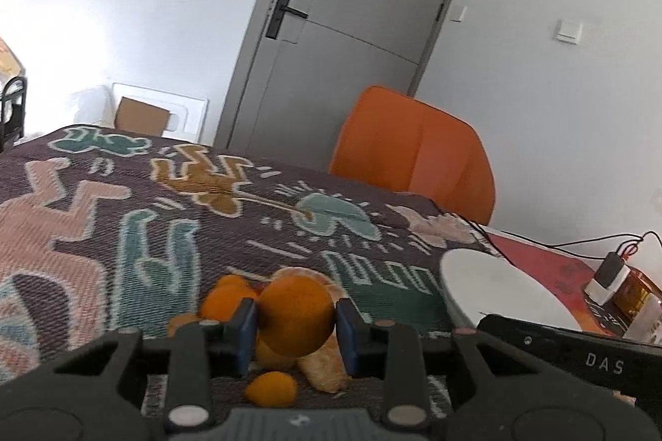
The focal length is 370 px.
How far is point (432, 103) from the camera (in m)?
1.625
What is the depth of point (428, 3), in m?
1.553
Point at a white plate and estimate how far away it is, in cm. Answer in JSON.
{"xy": [482, 285], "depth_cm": 39.2}
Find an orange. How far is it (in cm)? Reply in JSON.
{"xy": [296, 307], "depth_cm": 13.7}
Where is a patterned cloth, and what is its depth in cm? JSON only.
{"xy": [87, 233], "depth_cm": 27.1}
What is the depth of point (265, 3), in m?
1.439
